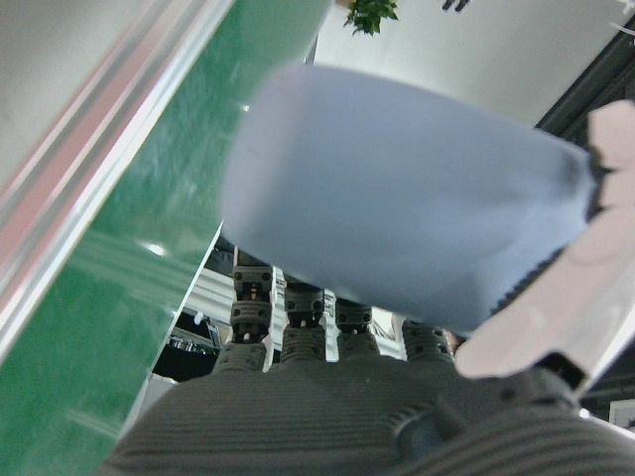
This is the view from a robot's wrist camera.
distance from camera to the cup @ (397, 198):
17.1 centimetres.
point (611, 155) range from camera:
12.0 centimetres.
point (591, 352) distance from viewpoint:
9.9 centimetres.
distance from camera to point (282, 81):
18.2 centimetres.
